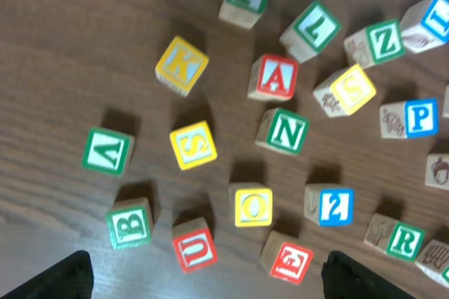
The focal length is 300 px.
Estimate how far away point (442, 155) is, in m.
0.27
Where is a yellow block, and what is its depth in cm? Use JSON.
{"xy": [192, 140], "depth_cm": 22.4}
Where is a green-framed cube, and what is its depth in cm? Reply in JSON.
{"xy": [283, 131], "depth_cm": 23.2}
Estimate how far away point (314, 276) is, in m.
0.28
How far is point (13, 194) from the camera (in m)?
0.24
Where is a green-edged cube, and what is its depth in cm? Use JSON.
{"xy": [109, 144], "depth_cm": 21.7}
